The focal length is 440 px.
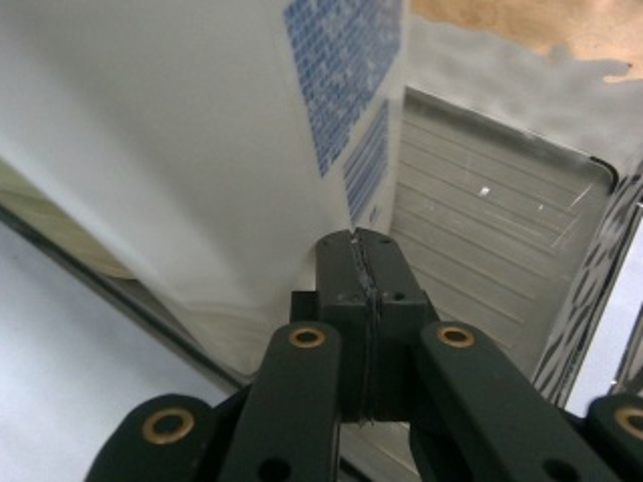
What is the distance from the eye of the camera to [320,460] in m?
0.05

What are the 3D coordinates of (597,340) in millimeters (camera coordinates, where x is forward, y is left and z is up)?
(150, -94, -34)

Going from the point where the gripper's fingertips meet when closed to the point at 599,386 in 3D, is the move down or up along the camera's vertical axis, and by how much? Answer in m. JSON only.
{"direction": "down", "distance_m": 0.041}

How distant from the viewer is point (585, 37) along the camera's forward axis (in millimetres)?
146

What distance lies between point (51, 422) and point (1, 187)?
0.304 ft

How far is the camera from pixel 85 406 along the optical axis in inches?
6.09

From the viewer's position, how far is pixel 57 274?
0.18m

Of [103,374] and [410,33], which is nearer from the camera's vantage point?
[103,374]

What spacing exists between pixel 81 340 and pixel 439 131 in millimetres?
171

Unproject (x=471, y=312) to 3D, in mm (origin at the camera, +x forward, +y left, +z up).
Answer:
(157, -54, -26)

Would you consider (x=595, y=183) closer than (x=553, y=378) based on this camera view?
No

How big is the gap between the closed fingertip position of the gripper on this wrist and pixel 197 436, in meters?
0.07

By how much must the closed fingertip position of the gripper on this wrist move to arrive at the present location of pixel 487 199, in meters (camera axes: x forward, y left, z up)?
(0.064, -0.060, 0.023)

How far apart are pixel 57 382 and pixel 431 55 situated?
0.648 ft

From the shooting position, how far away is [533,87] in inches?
6.71

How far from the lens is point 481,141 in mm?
188

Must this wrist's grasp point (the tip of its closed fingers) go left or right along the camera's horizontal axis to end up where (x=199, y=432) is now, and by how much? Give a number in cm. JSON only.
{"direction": "left", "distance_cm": 2.2}

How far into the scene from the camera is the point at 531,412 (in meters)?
0.06

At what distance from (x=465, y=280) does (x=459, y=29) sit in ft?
0.32

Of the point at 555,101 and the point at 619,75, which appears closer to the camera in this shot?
the point at 619,75

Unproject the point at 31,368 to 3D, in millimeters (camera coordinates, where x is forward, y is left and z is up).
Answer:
(163, 110, -48)

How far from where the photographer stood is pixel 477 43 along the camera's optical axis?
0.554 feet

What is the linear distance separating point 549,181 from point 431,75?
0.07 meters

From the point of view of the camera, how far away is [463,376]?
0.202 feet

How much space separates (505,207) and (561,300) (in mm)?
41
